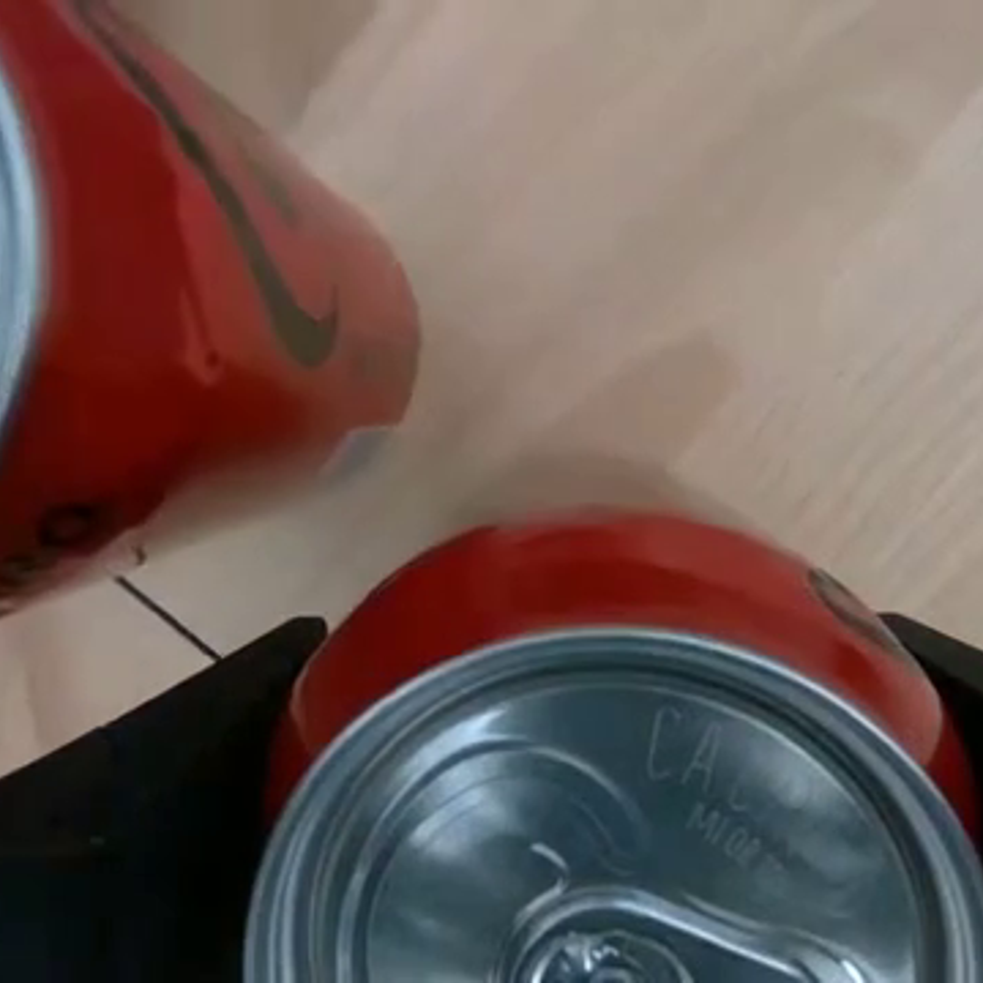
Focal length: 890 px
> camera to the can seen at (621, 776) distance pls
Report lengths in cm. Just the number.
6.9
